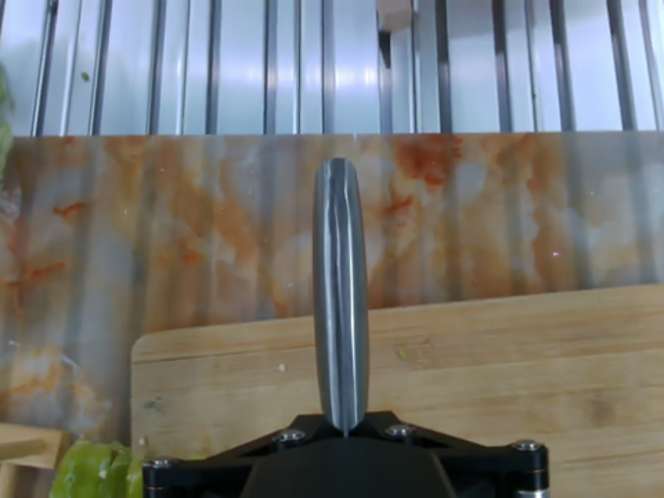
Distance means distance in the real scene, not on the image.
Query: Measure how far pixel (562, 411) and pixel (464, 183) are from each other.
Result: 15.5 cm
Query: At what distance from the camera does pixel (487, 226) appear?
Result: It's 40.3 cm away.
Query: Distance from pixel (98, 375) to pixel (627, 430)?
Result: They're about 31.6 cm apart.
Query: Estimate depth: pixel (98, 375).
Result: About 39.4 cm from the camera.
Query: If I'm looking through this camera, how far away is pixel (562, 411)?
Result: It's about 35.4 cm away.
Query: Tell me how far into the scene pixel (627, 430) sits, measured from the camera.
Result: 34.9 cm, roughly.
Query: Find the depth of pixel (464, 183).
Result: Approximately 41.2 cm.
